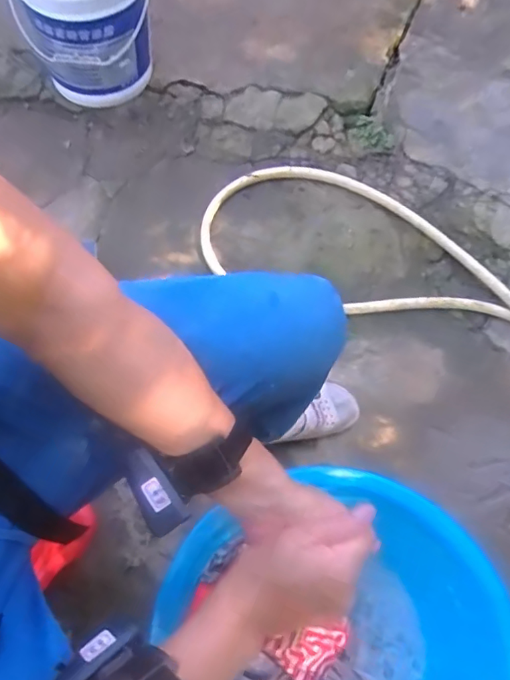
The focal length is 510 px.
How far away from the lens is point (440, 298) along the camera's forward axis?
3.344ft

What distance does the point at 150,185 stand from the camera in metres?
1.054

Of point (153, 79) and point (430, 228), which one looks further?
point (153, 79)

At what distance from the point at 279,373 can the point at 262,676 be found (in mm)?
478

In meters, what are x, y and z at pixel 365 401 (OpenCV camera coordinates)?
(0.198, 0.117, 0.949)

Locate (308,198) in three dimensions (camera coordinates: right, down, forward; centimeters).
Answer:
(10.1, -27.2, 108.6)

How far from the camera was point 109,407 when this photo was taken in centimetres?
37.1

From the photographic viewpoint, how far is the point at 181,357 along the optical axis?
39.8 cm

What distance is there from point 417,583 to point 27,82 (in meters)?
1.234

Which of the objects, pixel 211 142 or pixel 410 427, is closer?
pixel 410 427

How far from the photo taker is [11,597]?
387mm

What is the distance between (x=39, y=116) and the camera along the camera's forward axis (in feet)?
3.649

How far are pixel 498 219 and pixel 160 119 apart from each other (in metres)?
0.719

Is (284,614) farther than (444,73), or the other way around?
(444,73)

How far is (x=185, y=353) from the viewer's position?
0.404 meters

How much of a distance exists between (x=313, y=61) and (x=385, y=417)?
77.8 cm

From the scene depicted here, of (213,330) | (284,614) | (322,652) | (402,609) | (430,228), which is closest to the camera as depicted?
(284,614)

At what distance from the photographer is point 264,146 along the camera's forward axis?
112.2cm

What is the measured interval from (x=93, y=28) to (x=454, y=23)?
2.629 ft

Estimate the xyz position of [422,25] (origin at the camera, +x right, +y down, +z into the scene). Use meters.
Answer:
(0.362, -0.683, 1.295)

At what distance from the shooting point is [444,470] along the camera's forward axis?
0.907 m

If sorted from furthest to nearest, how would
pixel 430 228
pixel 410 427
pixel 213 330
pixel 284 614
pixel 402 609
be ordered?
1. pixel 430 228
2. pixel 410 427
3. pixel 402 609
4. pixel 213 330
5. pixel 284 614

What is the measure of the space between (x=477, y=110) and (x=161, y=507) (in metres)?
1.186
